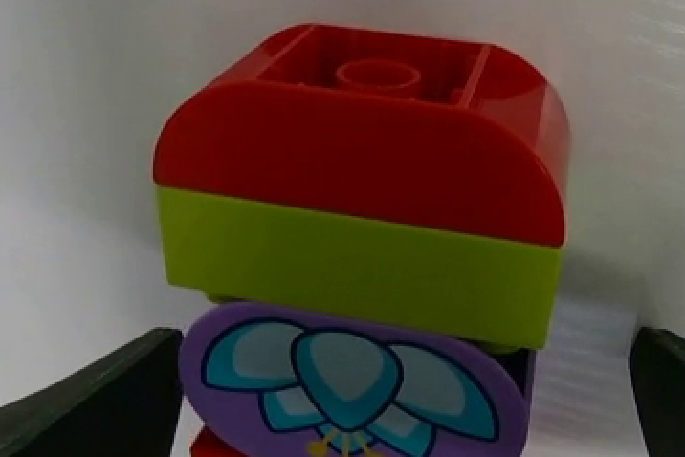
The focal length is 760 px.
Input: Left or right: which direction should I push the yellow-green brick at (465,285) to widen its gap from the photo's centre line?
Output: right
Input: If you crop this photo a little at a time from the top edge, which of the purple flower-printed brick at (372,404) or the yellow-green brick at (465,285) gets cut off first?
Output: the yellow-green brick
